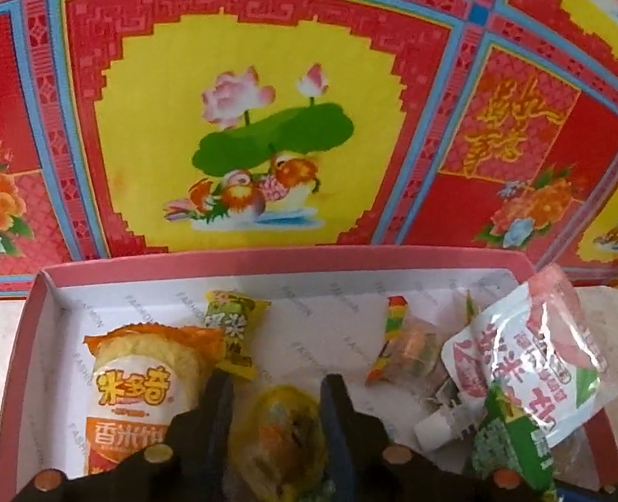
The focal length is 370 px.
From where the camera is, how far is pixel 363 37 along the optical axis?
0.109 m

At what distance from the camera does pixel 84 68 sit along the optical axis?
9.3 cm

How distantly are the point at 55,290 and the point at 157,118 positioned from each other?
0.099 m

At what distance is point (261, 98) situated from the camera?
0.392ft

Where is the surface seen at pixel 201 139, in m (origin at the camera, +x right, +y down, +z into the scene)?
(-0.038, -0.041, 0.126)

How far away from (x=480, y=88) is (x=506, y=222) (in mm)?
94

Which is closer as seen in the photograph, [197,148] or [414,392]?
[197,148]

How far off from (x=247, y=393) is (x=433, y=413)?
0.085m

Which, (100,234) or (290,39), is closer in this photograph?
(290,39)

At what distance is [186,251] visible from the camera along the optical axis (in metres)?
0.164

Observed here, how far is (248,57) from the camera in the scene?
0.107 meters

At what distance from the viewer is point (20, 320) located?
0.116 m

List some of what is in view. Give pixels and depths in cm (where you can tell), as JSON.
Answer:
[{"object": "yellow snack", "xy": [280, 438]}, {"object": "tray", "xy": [144, 263], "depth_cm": 15.5}]

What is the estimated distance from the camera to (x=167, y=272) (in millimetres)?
162

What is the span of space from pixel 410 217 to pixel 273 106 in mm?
90

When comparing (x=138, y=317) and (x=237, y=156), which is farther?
(x=138, y=317)

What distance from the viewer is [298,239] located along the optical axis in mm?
174

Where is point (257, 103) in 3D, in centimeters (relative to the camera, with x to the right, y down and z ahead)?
(-1.7, -5.2, 12.0)
